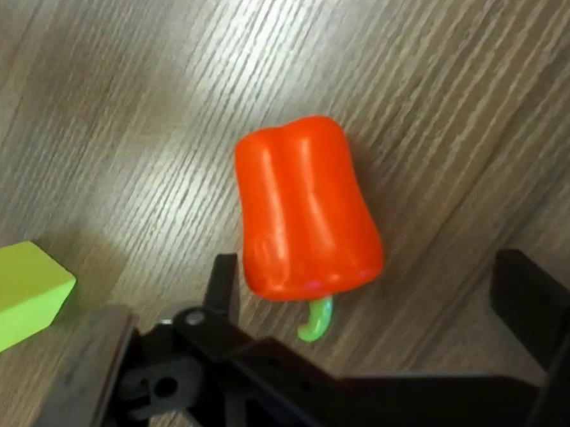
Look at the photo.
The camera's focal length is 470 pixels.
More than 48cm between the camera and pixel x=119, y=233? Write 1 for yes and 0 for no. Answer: 0
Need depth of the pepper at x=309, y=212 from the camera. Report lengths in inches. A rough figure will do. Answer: 6in
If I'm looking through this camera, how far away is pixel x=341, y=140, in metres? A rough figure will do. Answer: 0.15m
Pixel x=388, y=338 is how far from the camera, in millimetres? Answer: 185mm
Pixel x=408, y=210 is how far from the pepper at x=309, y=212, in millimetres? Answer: 48mm
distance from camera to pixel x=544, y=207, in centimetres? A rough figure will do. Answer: 17cm
